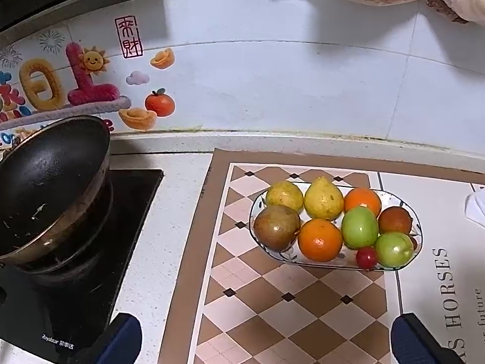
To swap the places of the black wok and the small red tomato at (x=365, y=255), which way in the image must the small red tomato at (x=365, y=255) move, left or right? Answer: left
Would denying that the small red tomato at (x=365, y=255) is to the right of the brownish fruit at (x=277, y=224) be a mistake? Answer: yes
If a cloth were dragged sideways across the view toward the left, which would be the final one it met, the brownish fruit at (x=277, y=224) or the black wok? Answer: the black wok
